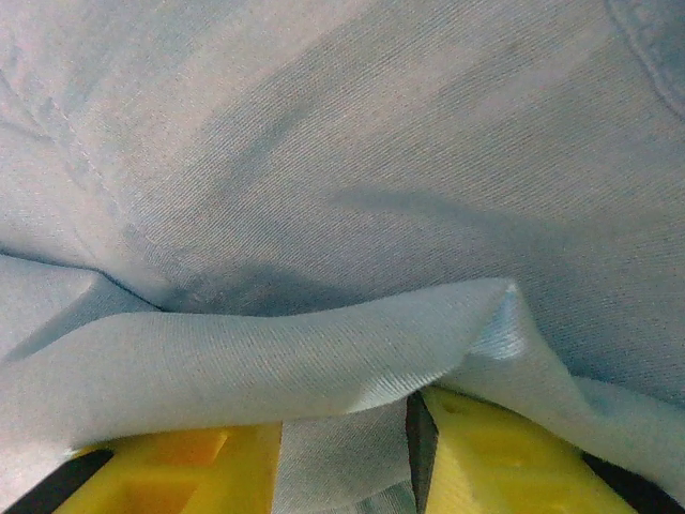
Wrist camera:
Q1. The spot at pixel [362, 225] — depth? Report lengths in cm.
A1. about 9.4 centimeters

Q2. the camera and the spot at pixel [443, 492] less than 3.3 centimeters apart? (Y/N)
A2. N

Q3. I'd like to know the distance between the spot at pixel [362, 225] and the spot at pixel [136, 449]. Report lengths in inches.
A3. about 2.3 inches

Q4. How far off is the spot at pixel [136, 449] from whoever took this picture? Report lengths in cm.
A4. about 6.5 centimeters

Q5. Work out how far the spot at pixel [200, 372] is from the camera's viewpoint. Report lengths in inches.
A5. about 2.8 inches

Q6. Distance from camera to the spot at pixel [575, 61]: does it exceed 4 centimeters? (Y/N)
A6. Y

